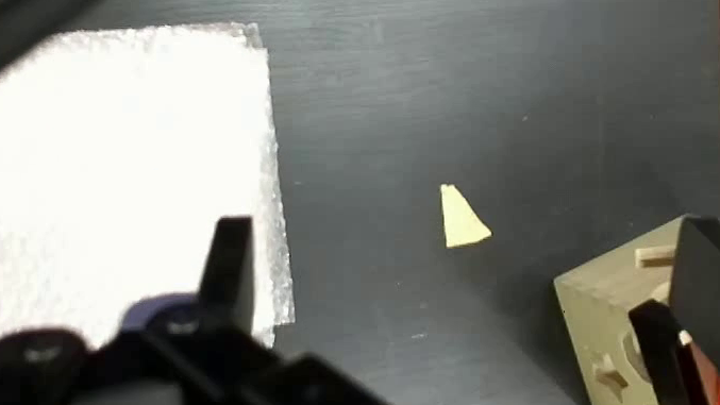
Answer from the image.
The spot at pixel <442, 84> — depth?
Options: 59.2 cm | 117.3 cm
59.2 cm
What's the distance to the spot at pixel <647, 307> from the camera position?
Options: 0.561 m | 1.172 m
0.561 m
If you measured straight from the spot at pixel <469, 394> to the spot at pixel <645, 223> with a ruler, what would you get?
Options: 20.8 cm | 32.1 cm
20.8 cm
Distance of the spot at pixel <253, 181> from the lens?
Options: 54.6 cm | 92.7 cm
54.6 cm
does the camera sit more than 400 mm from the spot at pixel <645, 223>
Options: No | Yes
Yes
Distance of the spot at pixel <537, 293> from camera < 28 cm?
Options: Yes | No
No
